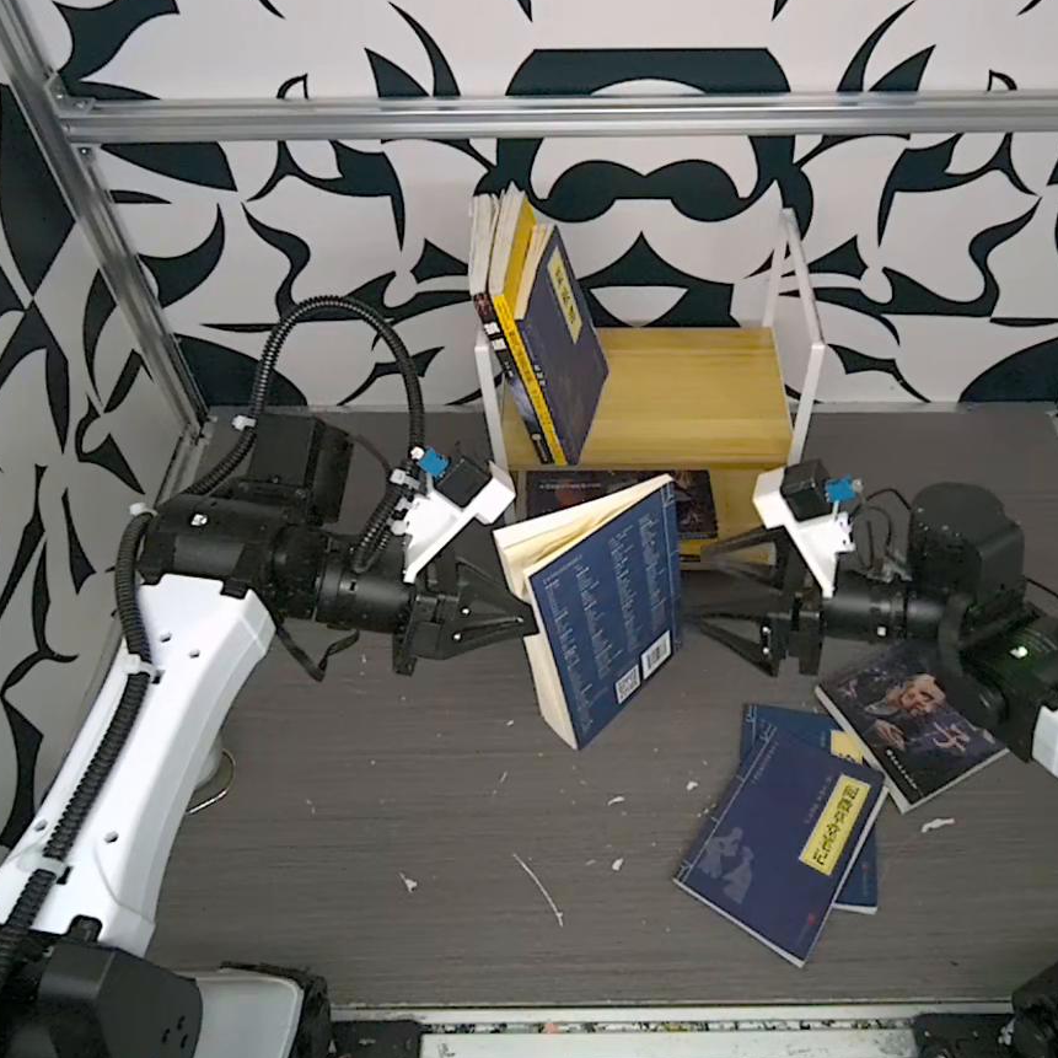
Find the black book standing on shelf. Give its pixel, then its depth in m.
(489, 316), 0.764 m
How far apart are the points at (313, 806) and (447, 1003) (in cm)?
22.6
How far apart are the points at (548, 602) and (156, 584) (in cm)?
23.8
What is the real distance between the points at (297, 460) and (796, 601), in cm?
34.6
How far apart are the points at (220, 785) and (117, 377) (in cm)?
51.9
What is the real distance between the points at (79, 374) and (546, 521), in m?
0.684
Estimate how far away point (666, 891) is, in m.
0.848
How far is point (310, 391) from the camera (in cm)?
127.5
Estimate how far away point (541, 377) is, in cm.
81.8
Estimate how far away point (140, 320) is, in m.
1.136
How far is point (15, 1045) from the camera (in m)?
0.416
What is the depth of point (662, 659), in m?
0.754
